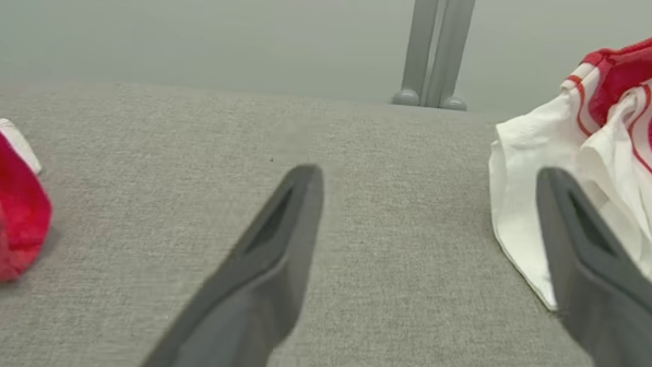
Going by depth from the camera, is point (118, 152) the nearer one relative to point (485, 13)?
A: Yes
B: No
A
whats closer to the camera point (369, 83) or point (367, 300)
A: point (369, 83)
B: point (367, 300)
B
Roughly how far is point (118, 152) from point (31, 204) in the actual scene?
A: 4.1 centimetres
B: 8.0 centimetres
B
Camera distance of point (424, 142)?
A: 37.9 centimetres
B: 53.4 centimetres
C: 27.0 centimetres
A
